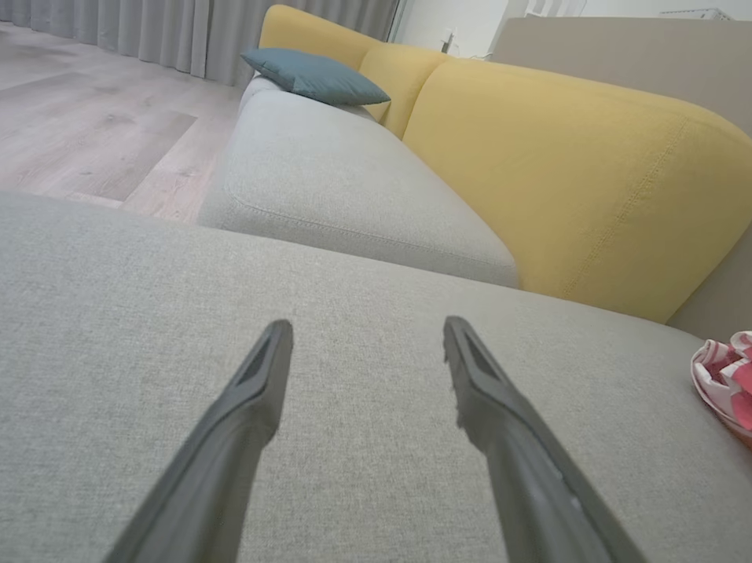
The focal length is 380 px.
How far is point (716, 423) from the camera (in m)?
0.35
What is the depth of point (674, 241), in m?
0.63
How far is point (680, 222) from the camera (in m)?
0.61
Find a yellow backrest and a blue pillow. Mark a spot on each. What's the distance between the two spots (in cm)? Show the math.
Yellow backrest: at (611, 179), depth ≈ 62.1 cm
Blue pillow: at (314, 77), depth ≈ 148.3 cm
Gap in the image plane ≈ 89.7 cm
Depth gap = 148.3 − 62.1 = 86.2 cm
Total distance = √(gap in the image plane² + depth gap²) = √(89.7² + 86.2²) = 124.4 cm
